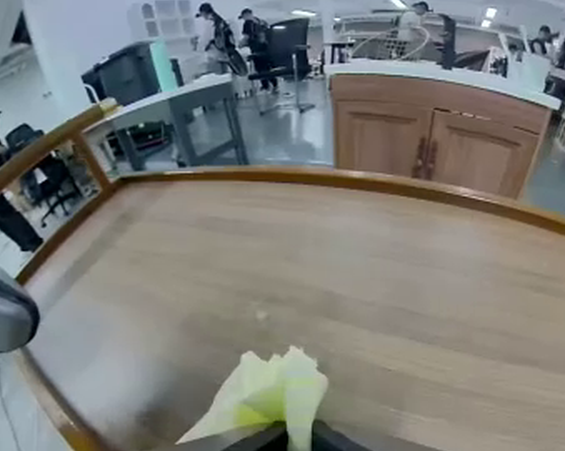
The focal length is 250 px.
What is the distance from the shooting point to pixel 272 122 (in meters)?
2.355

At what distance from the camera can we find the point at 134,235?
0.883ft

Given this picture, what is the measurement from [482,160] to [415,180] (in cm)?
55.4

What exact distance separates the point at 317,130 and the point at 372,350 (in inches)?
77.32

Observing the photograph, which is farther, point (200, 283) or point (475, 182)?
point (475, 182)

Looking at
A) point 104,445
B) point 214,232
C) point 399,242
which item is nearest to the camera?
point 104,445

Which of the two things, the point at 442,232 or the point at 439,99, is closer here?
the point at 442,232

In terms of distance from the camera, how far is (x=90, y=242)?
289mm

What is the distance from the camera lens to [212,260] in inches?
8.01

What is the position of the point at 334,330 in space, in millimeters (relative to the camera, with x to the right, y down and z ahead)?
(29, 58, 131)

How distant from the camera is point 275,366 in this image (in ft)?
0.334

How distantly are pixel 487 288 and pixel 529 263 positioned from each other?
0.173 feet

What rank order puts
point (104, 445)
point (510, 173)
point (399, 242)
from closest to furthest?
point (104, 445) → point (399, 242) → point (510, 173)

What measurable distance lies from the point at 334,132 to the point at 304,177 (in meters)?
0.587

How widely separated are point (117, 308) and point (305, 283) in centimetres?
15.7

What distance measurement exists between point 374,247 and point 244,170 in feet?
0.604

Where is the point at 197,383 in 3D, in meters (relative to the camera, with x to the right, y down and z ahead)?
(-0.050, 0.085, 0.118)

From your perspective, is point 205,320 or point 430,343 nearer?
point 430,343

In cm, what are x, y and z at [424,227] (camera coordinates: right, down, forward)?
(11.3, -0.3, 18.9)

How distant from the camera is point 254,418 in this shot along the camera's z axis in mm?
90

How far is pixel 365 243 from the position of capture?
0.185 metres

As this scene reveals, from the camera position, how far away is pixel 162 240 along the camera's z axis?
9.71 inches

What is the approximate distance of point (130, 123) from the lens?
1296 mm
